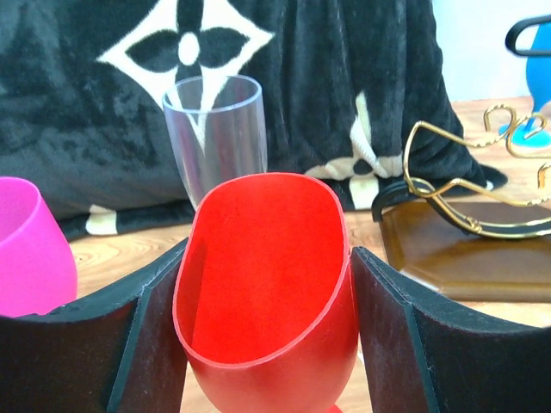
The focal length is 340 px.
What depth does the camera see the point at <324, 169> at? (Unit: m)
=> ~0.368 m
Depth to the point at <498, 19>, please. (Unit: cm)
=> ~57.2 cm
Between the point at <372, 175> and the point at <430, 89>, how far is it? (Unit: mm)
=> ~108 mm
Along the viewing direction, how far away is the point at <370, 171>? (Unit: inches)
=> ~15.3 in
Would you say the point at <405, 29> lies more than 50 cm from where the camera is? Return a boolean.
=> false
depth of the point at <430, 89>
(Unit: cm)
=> ~34.3 cm
